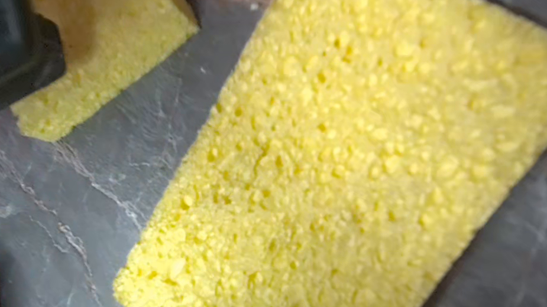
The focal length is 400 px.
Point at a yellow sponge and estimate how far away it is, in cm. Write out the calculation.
Location: (359, 198)
Endpoints: (220, 92), (448, 269)
Size in the image = sqrt((448 - 220)^2 + (269 - 92)^2) = 289 px
True size: about 7.5 cm
Depth = focal length * true size / size in the image = 400 * 7.5 / 289 = 10.4 cm
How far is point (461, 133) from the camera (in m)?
0.093
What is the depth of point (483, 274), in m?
0.105
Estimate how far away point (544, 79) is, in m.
0.087
